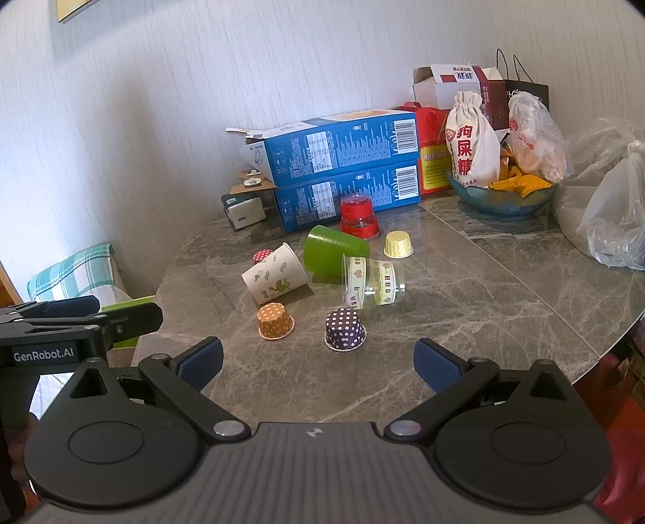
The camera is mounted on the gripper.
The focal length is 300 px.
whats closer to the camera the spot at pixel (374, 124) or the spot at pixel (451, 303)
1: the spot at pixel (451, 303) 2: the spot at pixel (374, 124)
1
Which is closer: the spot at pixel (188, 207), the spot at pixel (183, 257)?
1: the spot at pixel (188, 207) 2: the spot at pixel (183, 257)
2
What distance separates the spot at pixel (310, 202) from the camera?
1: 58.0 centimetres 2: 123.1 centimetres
1
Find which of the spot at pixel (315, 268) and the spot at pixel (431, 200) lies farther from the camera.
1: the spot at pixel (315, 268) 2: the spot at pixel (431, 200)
2
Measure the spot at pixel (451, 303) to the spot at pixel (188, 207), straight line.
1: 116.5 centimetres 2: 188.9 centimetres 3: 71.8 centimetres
3
